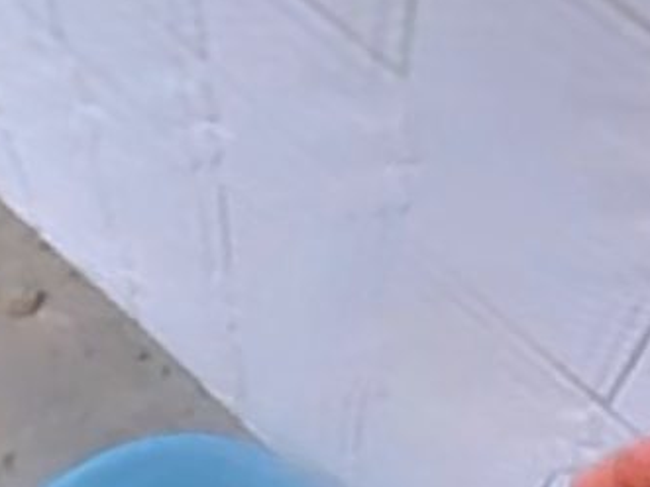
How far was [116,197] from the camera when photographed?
42.21 inches

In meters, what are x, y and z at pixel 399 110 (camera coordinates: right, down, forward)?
(0.030, -0.054, 0.613)

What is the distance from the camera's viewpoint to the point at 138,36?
0.778m

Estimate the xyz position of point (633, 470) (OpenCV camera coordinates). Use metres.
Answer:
(0.077, 0.057, 0.369)

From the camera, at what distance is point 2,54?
3.344 feet

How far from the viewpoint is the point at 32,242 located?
1367mm

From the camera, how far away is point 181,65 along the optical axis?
0.760 m

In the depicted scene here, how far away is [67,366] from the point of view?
4.359 ft

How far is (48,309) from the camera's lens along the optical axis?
4.427 ft

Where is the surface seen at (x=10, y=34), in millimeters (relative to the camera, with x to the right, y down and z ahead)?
(-206, -136, 969)

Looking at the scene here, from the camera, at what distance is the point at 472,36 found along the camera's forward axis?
53.9 cm

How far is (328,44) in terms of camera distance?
0.602 meters
